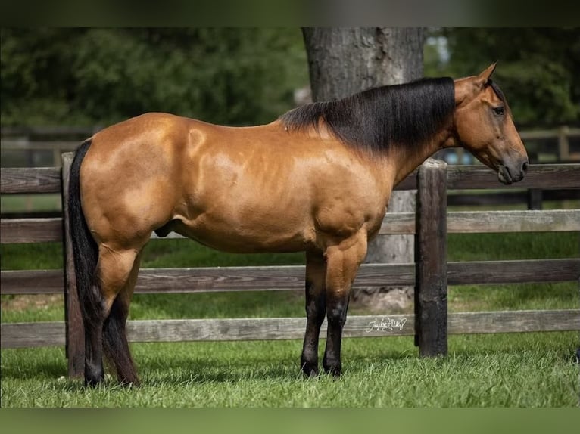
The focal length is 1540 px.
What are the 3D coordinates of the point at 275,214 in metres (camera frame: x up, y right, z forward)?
(0.02, -0.09, 10.37)

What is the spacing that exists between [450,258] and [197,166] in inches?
377

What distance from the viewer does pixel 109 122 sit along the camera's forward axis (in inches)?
2030

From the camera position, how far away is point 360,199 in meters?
10.6

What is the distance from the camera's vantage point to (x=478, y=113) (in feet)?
36.0

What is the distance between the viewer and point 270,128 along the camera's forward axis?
10852mm

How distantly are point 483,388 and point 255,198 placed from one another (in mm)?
2030

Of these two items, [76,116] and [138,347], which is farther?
[76,116]

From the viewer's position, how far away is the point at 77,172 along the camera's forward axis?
10.2 meters

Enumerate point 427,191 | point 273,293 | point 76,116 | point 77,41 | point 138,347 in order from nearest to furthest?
point 427,191 → point 138,347 → point 273,293 → point 77,41 → point 76,116

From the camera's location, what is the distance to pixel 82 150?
1024cm

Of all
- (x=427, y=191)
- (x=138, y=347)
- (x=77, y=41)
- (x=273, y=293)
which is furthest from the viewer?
(x=77, y=41)

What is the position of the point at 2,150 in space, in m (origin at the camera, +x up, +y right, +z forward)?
(1.44, -6.25, 33.47)

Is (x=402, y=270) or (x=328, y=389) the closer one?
(x=328, y=389)

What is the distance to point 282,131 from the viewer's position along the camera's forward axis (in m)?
10.8

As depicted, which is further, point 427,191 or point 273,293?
point 273,293

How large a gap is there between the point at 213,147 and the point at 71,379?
3106 millimetres

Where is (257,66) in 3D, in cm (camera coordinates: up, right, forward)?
(523, -114, 5322)

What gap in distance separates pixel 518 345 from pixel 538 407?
17.4ft

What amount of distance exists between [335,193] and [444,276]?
9.29 ft

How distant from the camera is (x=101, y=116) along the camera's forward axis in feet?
173

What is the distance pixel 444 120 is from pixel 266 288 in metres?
2.81

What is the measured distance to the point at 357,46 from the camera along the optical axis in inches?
632
